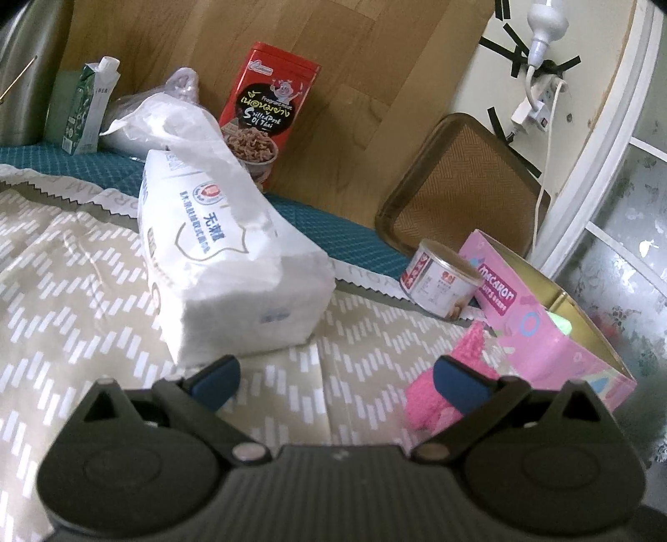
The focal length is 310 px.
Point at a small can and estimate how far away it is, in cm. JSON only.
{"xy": [441, 279], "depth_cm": 30.0}
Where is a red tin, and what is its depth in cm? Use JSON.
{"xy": [267, 109], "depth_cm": 30.3}
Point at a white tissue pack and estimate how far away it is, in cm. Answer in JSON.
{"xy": [234, 259], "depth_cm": 12.7}
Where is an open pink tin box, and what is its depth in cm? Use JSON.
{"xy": [542, 333], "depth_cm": 27.6}
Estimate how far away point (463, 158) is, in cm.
48.8
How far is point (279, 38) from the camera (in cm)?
33.3
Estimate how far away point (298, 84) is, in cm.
29.8
